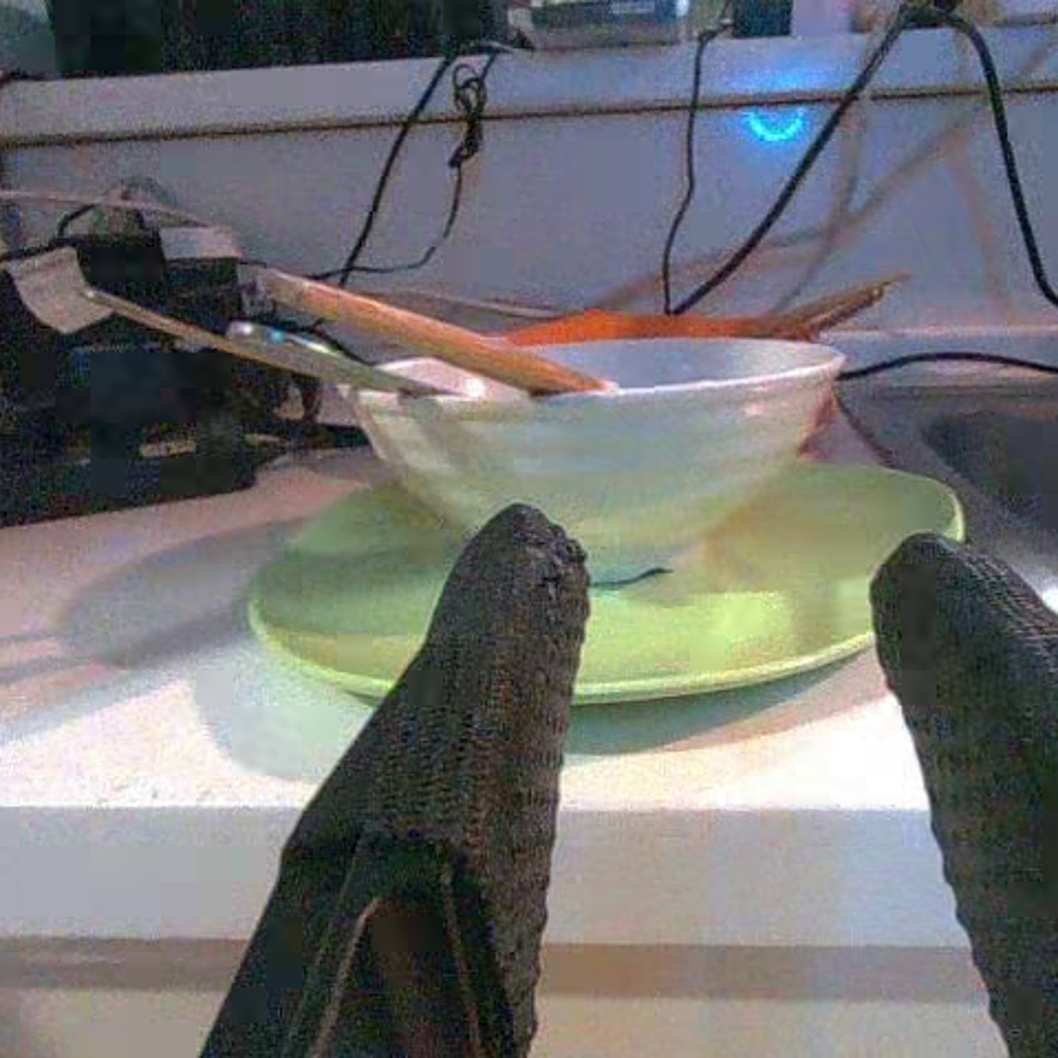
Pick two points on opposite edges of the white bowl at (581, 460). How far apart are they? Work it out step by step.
Actual size ~ 12.0 cm
Endpoints: (384, 460), (792, 460)
Size in pixels = 792 - 384 = 408 px
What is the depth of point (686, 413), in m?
0.231
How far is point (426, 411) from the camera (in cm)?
23.0
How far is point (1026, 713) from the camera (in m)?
0.071
